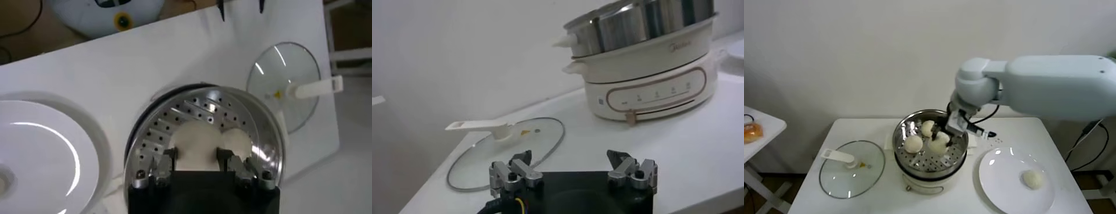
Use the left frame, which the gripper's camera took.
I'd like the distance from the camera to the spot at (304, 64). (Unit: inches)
Around 24.4 inches.
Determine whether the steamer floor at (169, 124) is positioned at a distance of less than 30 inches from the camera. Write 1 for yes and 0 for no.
1
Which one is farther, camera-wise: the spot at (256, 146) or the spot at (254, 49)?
The spot at (254, 49).
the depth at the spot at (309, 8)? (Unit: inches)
Around 23.4 inches.
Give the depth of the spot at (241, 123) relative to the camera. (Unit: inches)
Around 16.2 inches.
